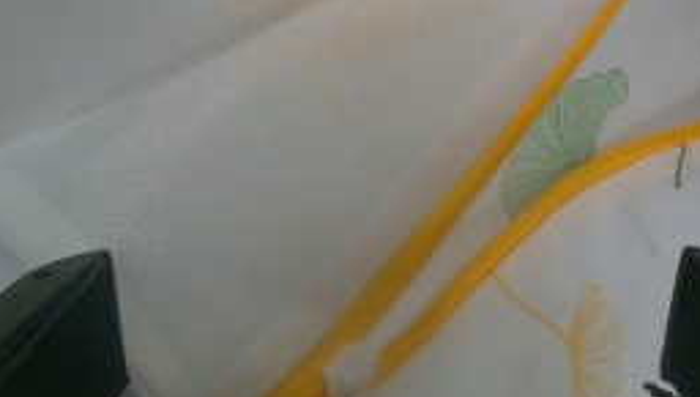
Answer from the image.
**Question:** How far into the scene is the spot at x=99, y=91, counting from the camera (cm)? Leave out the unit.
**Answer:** 11.9

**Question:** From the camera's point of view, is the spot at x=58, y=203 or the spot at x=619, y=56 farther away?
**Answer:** spot at x=619, y=56

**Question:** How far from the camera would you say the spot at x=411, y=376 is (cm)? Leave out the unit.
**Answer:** 13.0

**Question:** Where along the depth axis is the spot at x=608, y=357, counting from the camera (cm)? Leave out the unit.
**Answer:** 15.8

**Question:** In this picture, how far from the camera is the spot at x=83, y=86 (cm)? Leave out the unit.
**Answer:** 11.7

